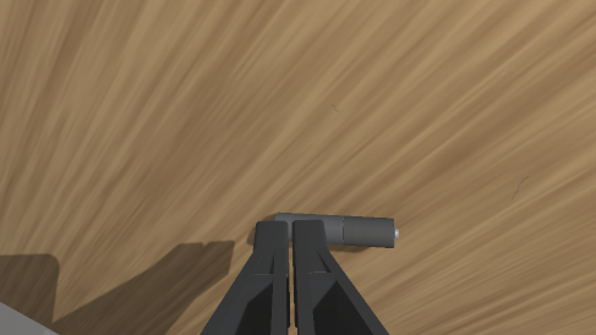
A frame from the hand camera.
> up or down, end-effector frame, gripper line to the surface at x=517, y=303, how far
Roughly is fine.
Down: 45 mm.
> In the image, to point at the surface at x=388, y=17, up or down for the end effector?
Up.
> is it lined up with the battery at x=350, y=229 within 40 mm or not
(Y/N)
Y.
> Lateral shift needed to align the end effector with the surface at x=169, y=186? Roughly is fine.
Left: 48 mm.
